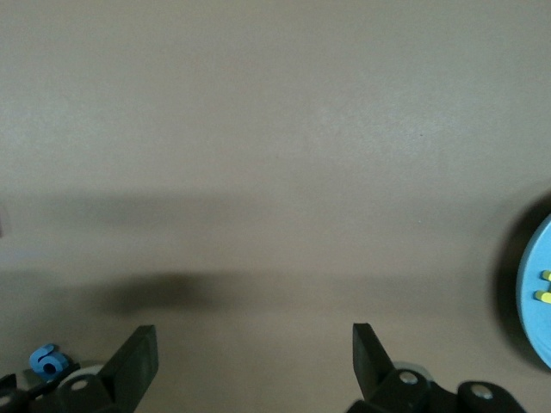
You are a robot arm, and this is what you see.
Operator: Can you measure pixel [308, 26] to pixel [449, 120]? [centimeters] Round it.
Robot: 15
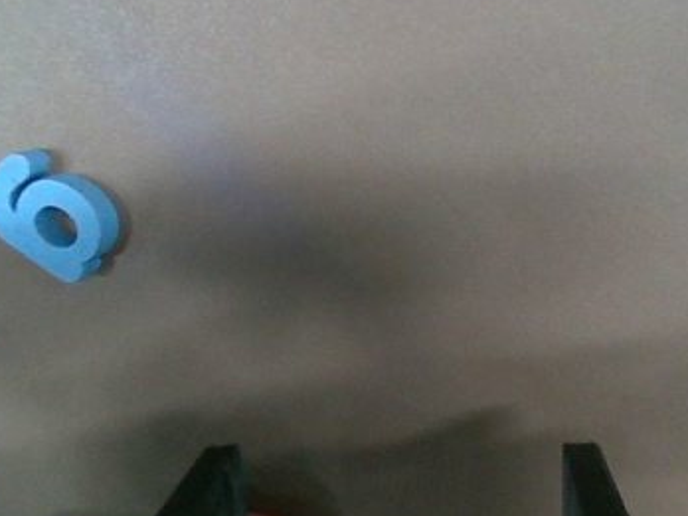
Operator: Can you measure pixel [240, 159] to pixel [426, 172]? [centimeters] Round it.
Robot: 5
